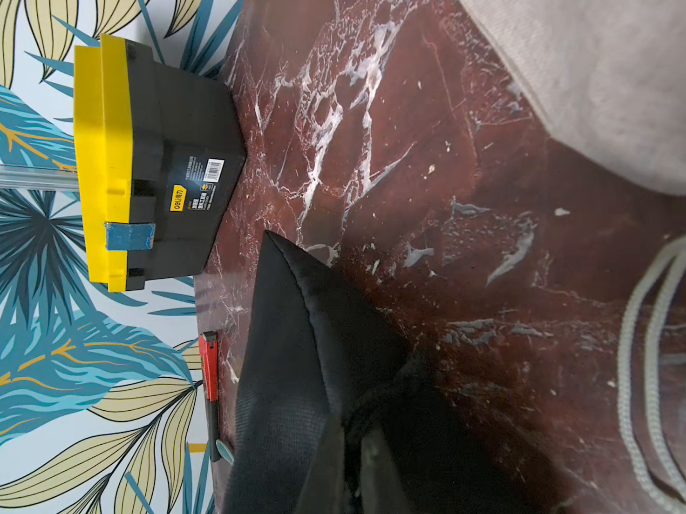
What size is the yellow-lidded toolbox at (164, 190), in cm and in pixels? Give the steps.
True size ≈ 34.8 cm
Endpoints: (150, 48), (173, 276)
Size in the image = √((173 − 150)² + (276 − 48)²) = 229 px
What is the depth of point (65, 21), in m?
0.427
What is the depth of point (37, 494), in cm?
53.8
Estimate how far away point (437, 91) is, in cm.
18.7
